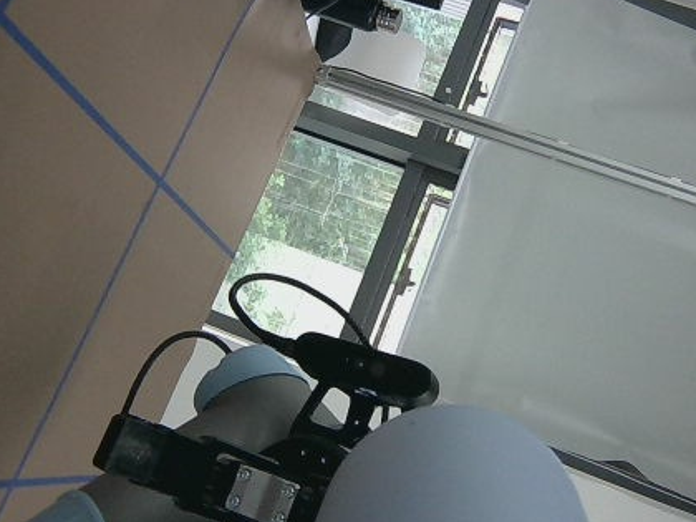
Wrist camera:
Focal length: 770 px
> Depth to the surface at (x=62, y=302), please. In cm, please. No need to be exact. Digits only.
91
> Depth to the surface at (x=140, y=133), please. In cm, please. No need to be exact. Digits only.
92
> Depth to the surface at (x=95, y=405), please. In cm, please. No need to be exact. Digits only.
110
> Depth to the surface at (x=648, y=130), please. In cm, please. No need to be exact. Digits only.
276
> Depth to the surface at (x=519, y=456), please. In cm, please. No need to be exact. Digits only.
19
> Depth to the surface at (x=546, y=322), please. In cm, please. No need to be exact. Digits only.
264
